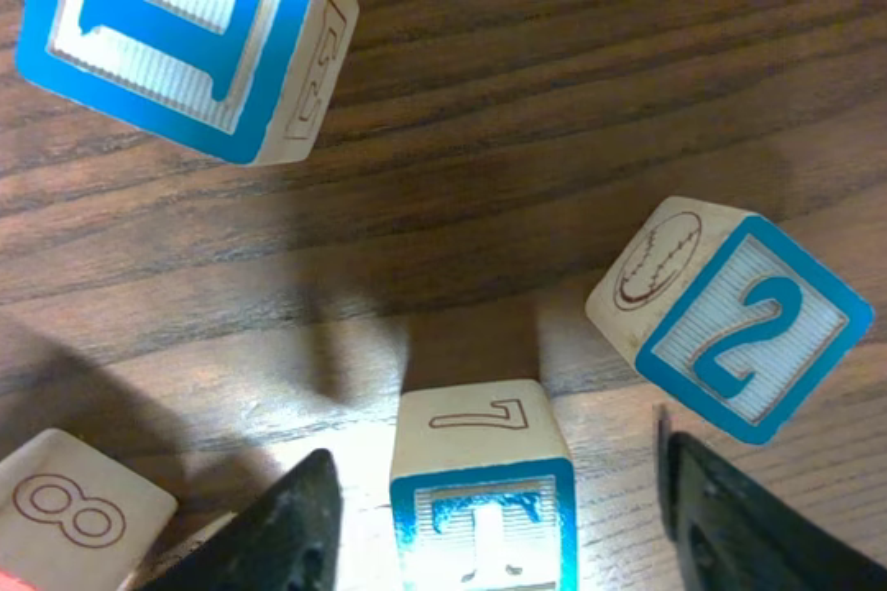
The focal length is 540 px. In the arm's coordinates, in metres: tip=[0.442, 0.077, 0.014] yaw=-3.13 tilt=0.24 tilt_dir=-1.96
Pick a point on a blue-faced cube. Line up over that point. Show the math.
Blue-faced cube: pixel (482, 473)
Spot straight below the gripper: (488, 488)
Gap right in the picture ≈ -0.001 m
Gap up in the picture ≈ 0.007 m
Picture right, in the arm's axes = (cos(yaw), sin(yaw)) = (cos(-3.13), sin(-3.13)) = (-1.000, -0.012)
Picture up, in the arm's axes = (-sin(yaw), cos(yaw)) = (0.012, -1.000)
Move = gap right · picture right + gap up · picture up = -0.001 · (-1.000, -0.012) + 0.007 · (0.012, -1.000) = (0.001, -0.007) m
Target = tip + move = (0.442, 0.077) + (0.001, -0.007) = (0.443, 0.070) m
Length of the move = √(0.001² + (-0.007)²) = 0.007 m
Lined up before the move (within 0.02 m)? 0.007 < 0.02, so yes
